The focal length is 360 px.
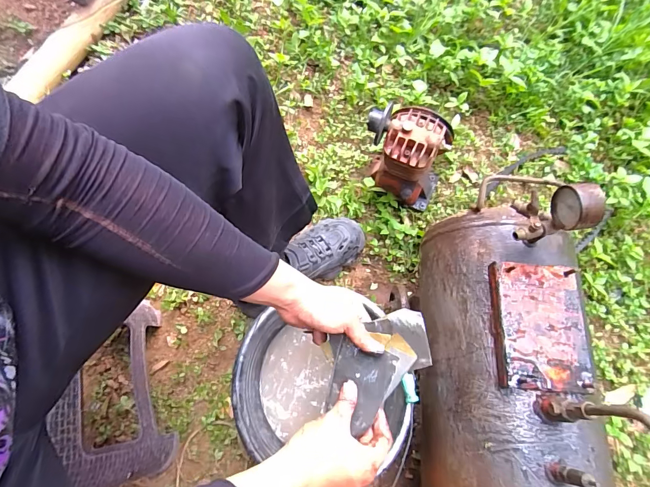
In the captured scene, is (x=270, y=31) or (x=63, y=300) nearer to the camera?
(x=63, y=300)

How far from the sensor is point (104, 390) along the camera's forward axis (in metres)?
0.701

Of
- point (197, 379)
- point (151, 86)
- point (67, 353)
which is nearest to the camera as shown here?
point (151, 86)

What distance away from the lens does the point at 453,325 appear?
0.504 m

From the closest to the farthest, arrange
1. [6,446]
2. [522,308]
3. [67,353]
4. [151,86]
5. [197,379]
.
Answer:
[6,446] < [151,86] < [67,353] < [522,308] < [197,379]

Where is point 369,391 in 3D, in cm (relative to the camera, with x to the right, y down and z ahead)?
(5.3, 17.9, 43.3)

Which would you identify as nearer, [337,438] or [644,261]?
[337,438]

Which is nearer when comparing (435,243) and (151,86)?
(151,86)

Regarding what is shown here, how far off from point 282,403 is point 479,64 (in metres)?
0.827

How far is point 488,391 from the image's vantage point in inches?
17.67

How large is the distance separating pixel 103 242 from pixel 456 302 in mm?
436

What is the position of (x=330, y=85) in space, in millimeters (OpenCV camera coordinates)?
(13, -404, 916)

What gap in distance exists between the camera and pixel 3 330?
0.262 meters

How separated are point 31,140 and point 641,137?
0.981 metres

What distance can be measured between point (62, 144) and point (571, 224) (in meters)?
0.481

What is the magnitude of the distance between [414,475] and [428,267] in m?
0.386

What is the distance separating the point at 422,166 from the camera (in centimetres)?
64.3

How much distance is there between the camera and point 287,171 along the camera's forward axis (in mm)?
515

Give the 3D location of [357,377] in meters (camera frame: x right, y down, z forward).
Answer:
(0.040, 0.166, 0.445)

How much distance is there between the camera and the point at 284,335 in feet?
2.024

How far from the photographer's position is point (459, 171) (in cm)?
82.5

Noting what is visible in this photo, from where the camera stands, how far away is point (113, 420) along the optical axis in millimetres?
680

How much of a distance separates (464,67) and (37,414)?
96.6 cm
